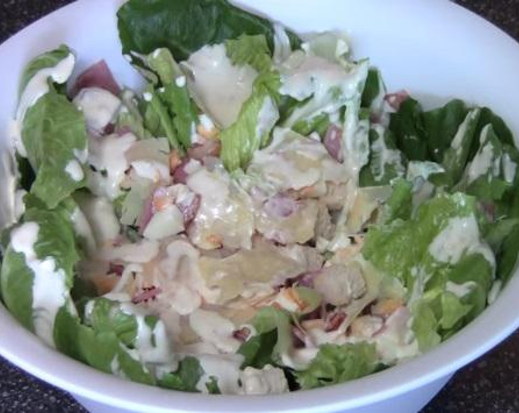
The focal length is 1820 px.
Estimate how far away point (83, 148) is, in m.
0.893
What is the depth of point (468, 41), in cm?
93.5
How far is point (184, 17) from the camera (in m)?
0.957
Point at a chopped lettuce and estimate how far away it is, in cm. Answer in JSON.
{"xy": [437, 261], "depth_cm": 85.2}
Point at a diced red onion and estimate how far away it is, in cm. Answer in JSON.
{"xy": [97, 79], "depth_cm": 95.8}
